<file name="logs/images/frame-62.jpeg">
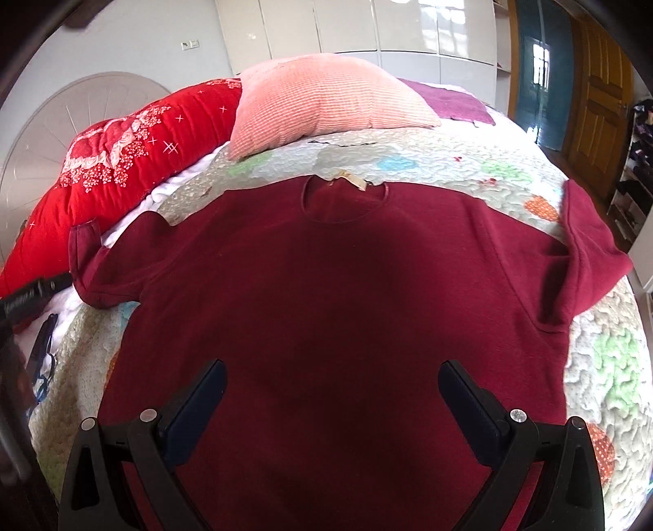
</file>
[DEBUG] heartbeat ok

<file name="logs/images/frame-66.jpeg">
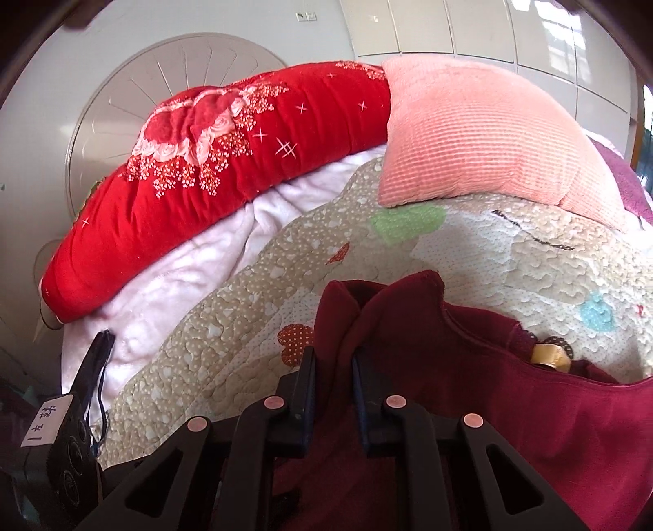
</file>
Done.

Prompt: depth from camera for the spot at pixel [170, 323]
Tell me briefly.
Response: Depth: 0.284 metres.

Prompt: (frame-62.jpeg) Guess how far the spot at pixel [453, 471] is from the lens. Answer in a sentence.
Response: That's 0.097 metres.

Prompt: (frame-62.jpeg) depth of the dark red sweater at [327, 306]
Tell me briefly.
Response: Around 0.175 metres.

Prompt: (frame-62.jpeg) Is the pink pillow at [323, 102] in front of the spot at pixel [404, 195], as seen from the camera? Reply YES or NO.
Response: NO

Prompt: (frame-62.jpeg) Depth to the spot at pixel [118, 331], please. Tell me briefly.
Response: Around 0.208 metres.

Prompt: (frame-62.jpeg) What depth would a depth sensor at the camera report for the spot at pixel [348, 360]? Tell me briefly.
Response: 0.149 metres or so.

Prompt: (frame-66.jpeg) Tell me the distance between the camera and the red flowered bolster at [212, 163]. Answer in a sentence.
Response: It's 0.308 metres away.

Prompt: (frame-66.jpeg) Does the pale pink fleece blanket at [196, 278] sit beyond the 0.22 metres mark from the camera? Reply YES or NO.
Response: YES

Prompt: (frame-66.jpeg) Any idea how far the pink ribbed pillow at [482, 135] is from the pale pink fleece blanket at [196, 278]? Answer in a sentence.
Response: The distance is about 0.413 metres.

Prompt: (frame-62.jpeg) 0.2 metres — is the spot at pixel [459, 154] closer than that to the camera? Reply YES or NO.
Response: NO

